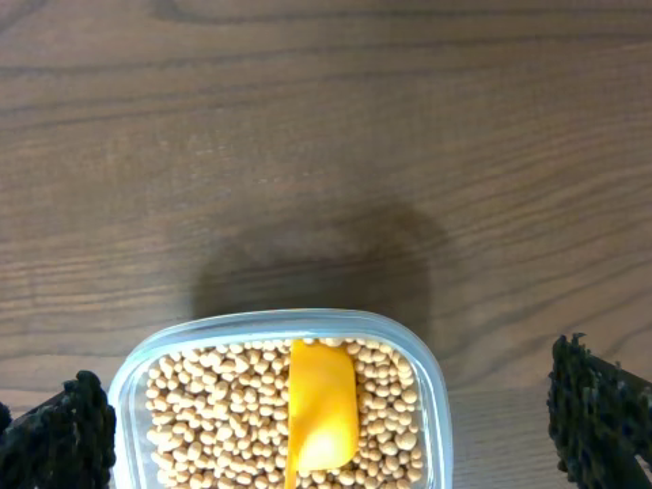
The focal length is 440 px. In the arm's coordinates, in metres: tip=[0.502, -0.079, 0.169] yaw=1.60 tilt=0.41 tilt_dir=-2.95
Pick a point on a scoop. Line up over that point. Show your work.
Scoop: pixel (322, 405)
Spot straight below the gripper: (330, 311)
Offset right in the picture ≈ -0.003 m
Offset up in the picture ≈ -0.044 m
Picture right, in the arm's axes = (cos(yaw), sin(yaw)) = (cos(1.60), sin(1.60)) = (-0.029, 1.000)
Picture up, in the arm's axes = (-sin(yaw), cos(yaw)) = (-1.000, -0.029)
Move = offset right · picture right + offset up · picture up = -0.003 · (-0.029, 1.000) + (-0.044) · (-1.000, -0.029) = (0.044, -0.002) m
New position = tip + move = (0.502, -0.079) + (0.044, -0.002) = (0.546, -0.081) m
Length of the move = √(0.044² + (-0.002)²) = 0.044 m
Lined up already (within 0.02 m)? 0.044 ≥ 0.02, so no
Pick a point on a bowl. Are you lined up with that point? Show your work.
Bowl: pixel (300, 323)
Spot straight below the gripper: (330, 311)
Offset right in the picture ≈ -0.014 m
Offset up in the picture ≈ -0.006 m
Picture right, in the arm's axes = (cos(yaw), sin(yaw)) = (cos(1.60), sin(1.60)) = (-0.029, 1.000)
Picture up, in the arm's axes = (-sin(yaw), cos(yaw)) = (-1.000, -0.029)
Move = offset right · picture right + offset up · picture up = -0.014 · (-0.029, 1.000) + (-0.006) · (-1.000, -0.029) = (0.006, -0.014) m
New position = tip + move = (0.502, -0.079) + (0.006, -0.014) = (0.508, -0.093) m
Length of the move = √(0.006² + (-0.014)²) = 0.015 m
Lined up (within 0.02 m)? 0.015 < 0.02, so yes
